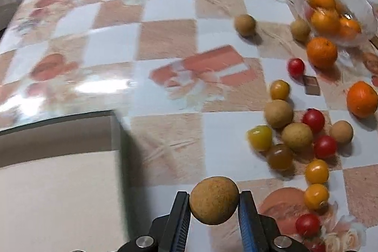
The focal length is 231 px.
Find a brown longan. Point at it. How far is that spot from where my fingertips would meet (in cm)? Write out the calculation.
Where the fingertips would meet: pixel (214, 198), depth ≈ 13.1 cm
Brown longan: pixel (214, 200), depth ≈ 11.0 cm
Ahead = object depth - fingertip depth = 11.0 - 13.1 = -2.1 cm
Right of the fingertips ≈ 0.0 cm
Down from the fingertips ≈ -0.5 cm
Total distance = sqrt(ahead^2 + right^2 + down^2) = sqrt((-2.1)^2 + 0.0^2 + (-0.5)^2) = 2.2 cm
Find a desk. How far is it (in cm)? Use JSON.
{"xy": [175, 71], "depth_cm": 22.0}
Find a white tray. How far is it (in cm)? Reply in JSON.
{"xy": [44, 209], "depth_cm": 15.9}
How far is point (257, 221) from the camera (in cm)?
9.2
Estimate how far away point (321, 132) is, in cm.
21.0
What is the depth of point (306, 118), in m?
0.196
